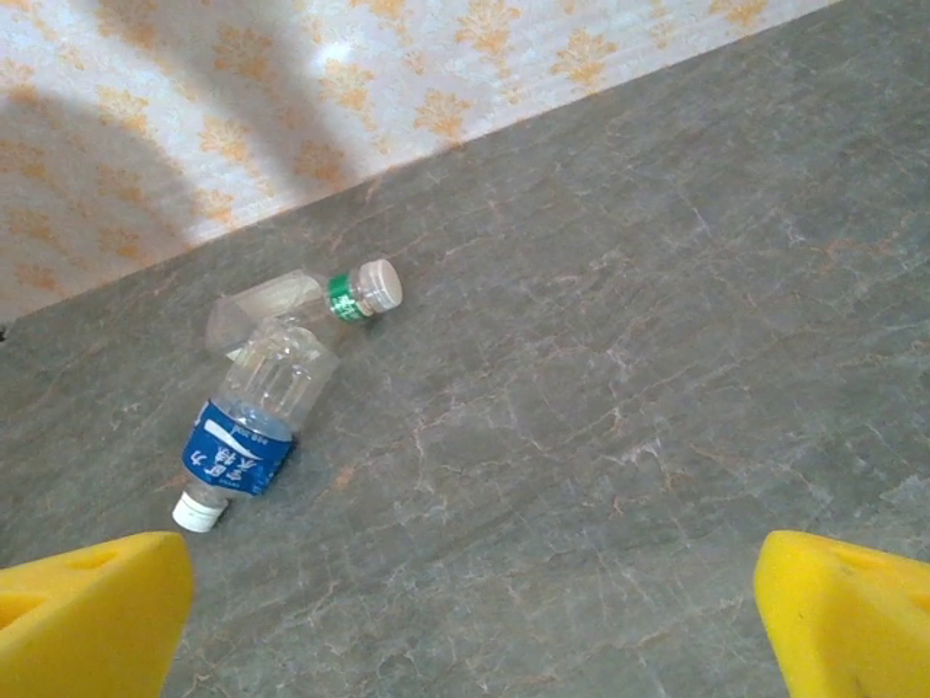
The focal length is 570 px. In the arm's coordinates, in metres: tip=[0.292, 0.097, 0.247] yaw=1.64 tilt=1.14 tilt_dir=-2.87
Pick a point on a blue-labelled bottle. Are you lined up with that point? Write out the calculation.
Blue-labelled bottle: pixel (255, 415)
Where the gripper would land if it went straight down: (668, 696)
Offset right in the picture ≈ -0.239 m
Offset up in the picture ≈ 0.172 m
Picture right, in the arm's axes = (cos(yaw), sin(yaw)) = (cos(1.64), sin(1.64)) = (-0.069, 0.998)
Picture up, in the arm's axes = (-sin(yaw), cos(yaw)) = (-0.998, -0.069)
Move = offset right * picture right + offset up * picture up = -0.239 * (-0.069, 0.998) + 0.172 * (-0.998, -0.069) = (-0.155, -0.250) m
New position = tip + move = (0.292, 0.097) + (-0.155, -0.250) = (0.137, -0.153) m
Distance to move = sqrt((-0.155)^2 + (-0.250)^2) = 0.294 m
Lined up (within 0.02 m)? 0.294 >= 0.02, so no
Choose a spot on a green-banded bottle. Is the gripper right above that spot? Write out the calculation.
Green-banded bottle: pixel (313, 301)
Where the gripper would land if it went straight down: (668, 696)
Offset right in the picture ≈ -0.215 m
Offset up in the picture ≈ 0.277 m
Picture right, in the arm's axes = (cos(yaw), sin(yaw)) = (cos(1.64), sin(1.64)) = (-0.069, 0.998)
Picture up, in the arm's axes = (-sin(yaw), cos(yaw)) = (-0.998, -0.069)
Move = offset right * picture right + offset up * picture up = -0.215 * (-0.069, 0.998) + 0.277 * (-0.998, -0.069) = (-0.262, -0.234) m
New position = tip + move = (0.292, 0.097) + (-0.262, -0.234) = (0.030, -0.137) m
Distance to move = sqrt((-0.262)^2 + (-0.234)^2) = 0.351 m
Lined up (within 0.02 m)? 0.351 >= 0.02, so no
